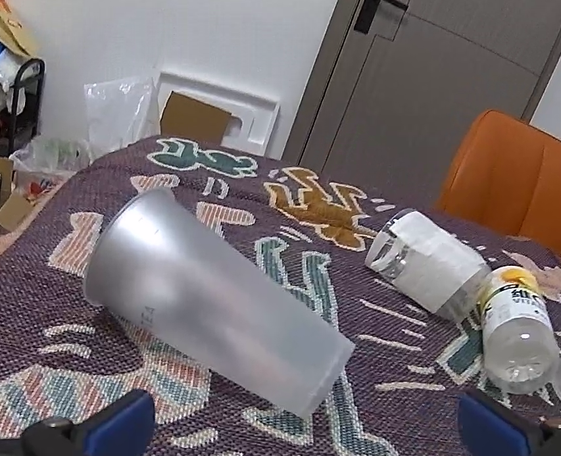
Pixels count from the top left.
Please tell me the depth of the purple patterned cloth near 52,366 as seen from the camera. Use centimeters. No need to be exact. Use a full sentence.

Along the camera's viewing axis, the purple patterned cloth near 52,366 is 25cm out.

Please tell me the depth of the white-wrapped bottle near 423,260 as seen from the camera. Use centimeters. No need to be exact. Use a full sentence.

Along the camera's viewing axis, the white-wrapped bottle near 423,260 is 40cm out.

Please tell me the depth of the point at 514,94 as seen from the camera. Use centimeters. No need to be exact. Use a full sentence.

Along the camera's viewing axis, the point at 514,94 is 172cm out.

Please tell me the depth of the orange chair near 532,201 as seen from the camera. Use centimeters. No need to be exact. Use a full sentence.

Along the camera's viewing axis, the orange chair near 532,201 is 92cm out.

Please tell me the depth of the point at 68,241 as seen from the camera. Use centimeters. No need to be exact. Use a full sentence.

Along the camera's viewing axis, the point at 68,241 is 35cm out.

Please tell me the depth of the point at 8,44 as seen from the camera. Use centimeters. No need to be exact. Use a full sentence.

Along the camera's viewing axis, the point at 8,44 is 147cm out.

